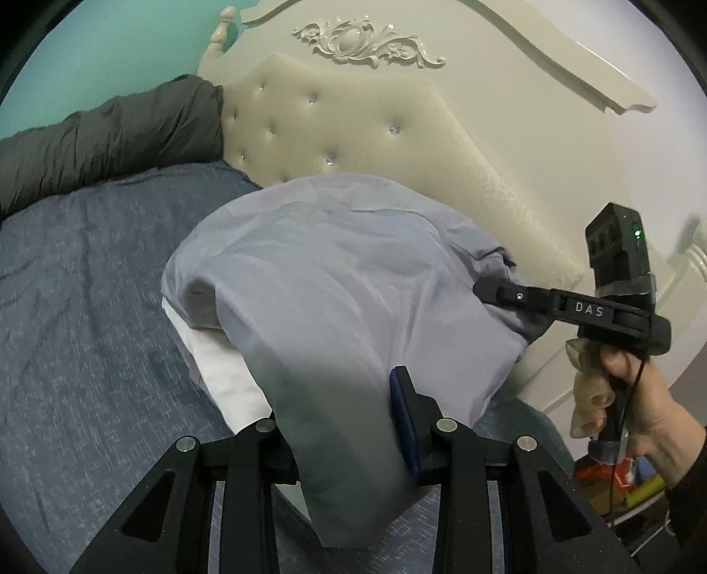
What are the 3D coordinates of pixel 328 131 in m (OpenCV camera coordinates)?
(-0.043, -0.300, 0.424)

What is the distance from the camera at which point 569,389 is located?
12.70 inches

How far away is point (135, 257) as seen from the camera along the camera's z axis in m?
0.331

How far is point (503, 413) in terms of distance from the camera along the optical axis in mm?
316

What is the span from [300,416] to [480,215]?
0.355m

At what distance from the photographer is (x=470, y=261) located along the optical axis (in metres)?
0.214

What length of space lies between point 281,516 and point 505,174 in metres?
0.467

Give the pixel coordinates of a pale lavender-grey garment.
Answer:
(335, 282)

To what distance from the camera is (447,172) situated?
340 millimetres

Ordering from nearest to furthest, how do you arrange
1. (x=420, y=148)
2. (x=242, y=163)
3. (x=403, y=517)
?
1. (x=403, y=517)
2. (x=420, y=148)
3. (x=242, y=163)

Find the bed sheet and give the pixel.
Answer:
(79,309)

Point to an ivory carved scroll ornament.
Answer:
(366, 39)

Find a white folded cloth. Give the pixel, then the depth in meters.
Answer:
(220, 366), 0.147 meters

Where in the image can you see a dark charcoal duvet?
(110, 132)

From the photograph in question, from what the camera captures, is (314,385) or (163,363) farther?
(163,363)

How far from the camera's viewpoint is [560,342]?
1.067 feet

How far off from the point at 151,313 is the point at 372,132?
420mm

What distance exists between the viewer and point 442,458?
6.0 centimetres

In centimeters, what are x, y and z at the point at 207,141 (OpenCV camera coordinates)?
(-38.4, -41.6, 55.9)

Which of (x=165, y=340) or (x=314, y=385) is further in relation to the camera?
(x=165, y=340)

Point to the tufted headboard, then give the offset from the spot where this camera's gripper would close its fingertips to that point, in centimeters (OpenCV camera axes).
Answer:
[376,146], offset (3.7, -27.7, 25.6)

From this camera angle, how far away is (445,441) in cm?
6.2

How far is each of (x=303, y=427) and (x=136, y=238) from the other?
0.484 m
